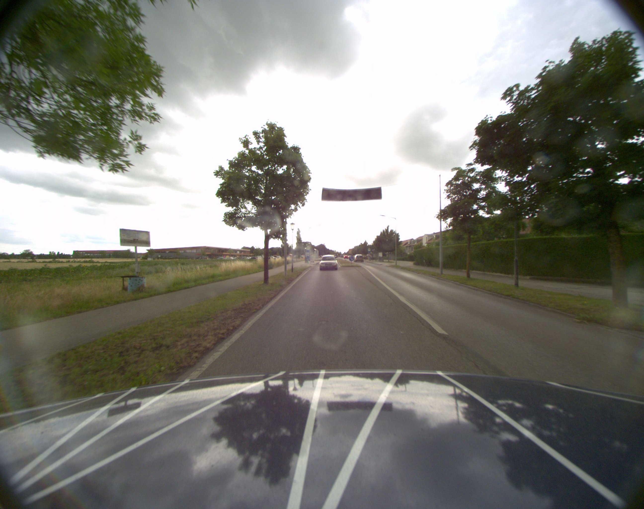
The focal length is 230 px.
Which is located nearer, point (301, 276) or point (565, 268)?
point (565, 268)

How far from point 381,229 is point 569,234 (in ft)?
125

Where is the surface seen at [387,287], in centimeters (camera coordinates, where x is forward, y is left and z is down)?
(1096, -311, 145)

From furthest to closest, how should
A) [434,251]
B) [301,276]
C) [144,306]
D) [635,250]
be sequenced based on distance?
[434,251]
[301,276]
[635,250]
[144,306]

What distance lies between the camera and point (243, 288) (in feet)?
37.8

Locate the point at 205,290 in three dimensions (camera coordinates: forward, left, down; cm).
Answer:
(1127, 586, 169)

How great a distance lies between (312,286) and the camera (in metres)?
11.9

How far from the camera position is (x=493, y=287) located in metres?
10.1

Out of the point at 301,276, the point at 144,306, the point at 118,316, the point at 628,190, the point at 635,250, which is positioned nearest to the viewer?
the point at 628,190

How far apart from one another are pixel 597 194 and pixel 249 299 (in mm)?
9954

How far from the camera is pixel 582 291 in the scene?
8895 millimetres

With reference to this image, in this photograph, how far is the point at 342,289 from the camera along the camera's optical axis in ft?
33.9

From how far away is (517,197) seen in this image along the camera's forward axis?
272 inches

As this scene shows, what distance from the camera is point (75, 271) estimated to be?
75.2 feet

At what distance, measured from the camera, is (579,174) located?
5374mm

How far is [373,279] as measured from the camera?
1433 centimetres

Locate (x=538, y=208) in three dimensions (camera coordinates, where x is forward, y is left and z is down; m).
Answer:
(6.35, -6.05, -1.36)

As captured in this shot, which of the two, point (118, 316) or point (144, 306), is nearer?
point (118, 316)

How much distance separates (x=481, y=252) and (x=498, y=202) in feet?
30.0

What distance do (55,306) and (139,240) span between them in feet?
12.3

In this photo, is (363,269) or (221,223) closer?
(221,223)

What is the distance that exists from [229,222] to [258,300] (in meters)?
4.80

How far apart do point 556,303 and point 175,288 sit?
14975 millimetres
